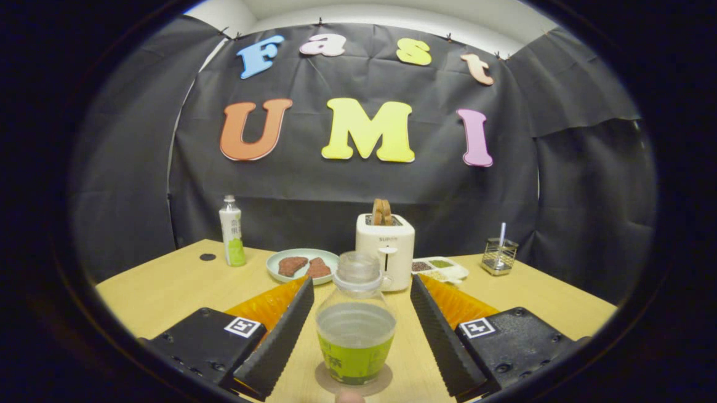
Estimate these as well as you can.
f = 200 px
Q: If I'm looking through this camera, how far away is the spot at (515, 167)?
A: 27.7 inches.
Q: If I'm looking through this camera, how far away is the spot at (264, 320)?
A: 3.2 inches.
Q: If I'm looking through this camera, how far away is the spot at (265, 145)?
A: 26.3 inches.
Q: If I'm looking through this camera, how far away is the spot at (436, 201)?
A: 27.9 inches.
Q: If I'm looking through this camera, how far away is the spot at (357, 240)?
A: 15.8 inches.
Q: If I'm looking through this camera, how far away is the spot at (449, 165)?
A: 27.7 inches.
